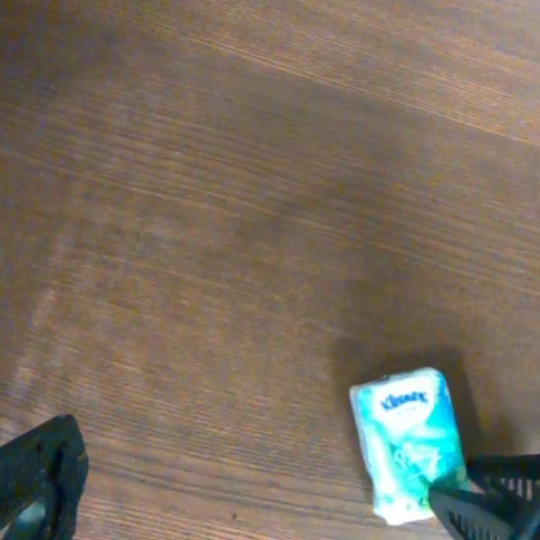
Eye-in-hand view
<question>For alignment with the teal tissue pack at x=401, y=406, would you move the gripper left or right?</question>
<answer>Right.</answer>
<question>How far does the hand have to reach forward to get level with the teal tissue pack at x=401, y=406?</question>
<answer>Around 0.145 m.</answer>
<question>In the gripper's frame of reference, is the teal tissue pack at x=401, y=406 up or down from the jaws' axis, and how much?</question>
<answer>Down: 0.122 m.</answer>
